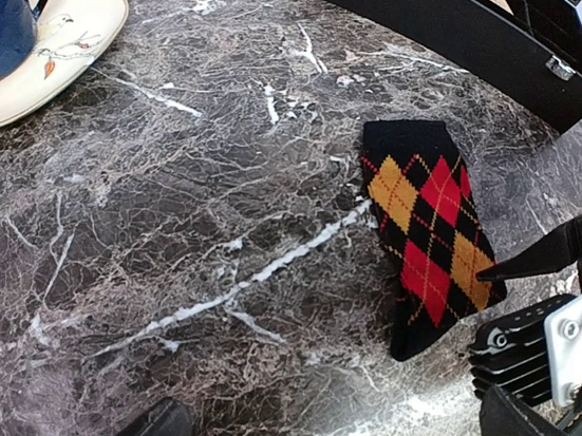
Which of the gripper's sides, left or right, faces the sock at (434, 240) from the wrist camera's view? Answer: right
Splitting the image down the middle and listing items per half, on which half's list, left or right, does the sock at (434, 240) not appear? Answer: left
